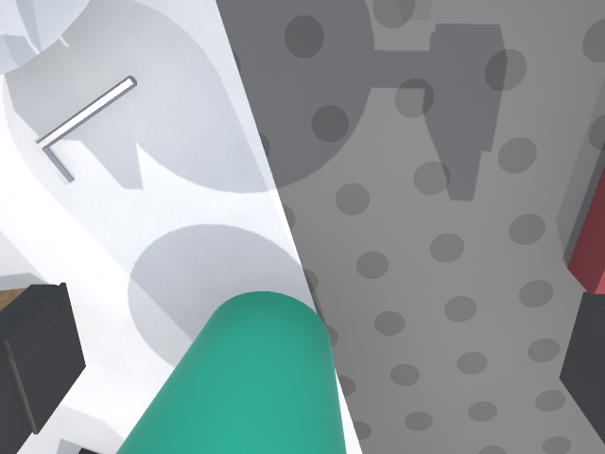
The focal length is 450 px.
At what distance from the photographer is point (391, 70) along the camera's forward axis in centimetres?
13.8

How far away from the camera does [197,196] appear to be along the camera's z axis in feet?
0.531

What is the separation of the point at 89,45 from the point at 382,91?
94 mm

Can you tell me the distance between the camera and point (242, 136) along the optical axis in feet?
0.496

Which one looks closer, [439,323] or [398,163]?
[398,163]

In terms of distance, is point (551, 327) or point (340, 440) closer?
point (340, 440)

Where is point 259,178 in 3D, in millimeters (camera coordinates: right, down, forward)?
(-15, -17, 157)

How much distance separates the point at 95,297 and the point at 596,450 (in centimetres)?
22.5

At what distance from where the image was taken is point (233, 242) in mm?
169

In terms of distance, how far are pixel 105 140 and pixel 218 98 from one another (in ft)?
0.144

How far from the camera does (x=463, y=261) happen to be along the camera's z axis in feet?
0.538

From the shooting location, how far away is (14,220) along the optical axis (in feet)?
0.568

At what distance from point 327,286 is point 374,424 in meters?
0.076

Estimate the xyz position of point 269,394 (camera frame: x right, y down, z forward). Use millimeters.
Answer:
(-9, 45, 122)

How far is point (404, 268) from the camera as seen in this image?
16.7 cm

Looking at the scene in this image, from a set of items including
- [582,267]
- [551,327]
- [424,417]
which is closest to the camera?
[582,267]

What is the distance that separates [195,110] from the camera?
0.149 metres
